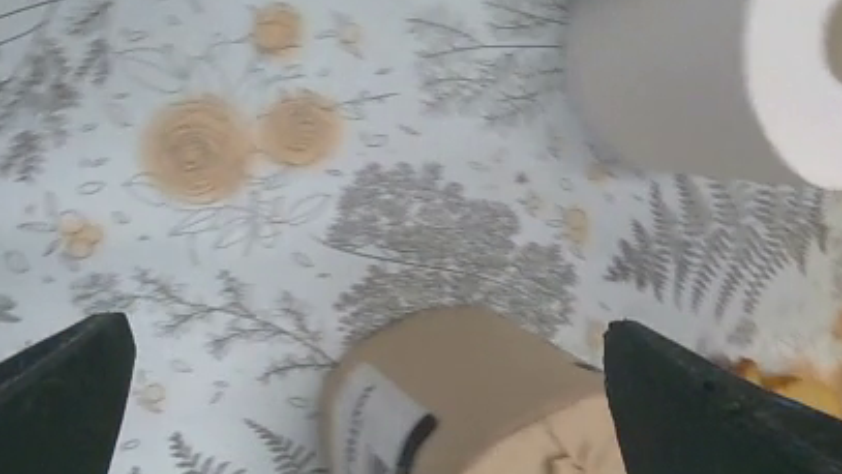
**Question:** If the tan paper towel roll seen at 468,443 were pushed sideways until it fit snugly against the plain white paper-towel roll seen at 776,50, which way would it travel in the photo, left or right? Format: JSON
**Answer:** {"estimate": "right"}

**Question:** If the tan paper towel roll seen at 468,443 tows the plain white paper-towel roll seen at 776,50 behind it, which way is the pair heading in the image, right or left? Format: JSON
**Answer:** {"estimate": "left"}

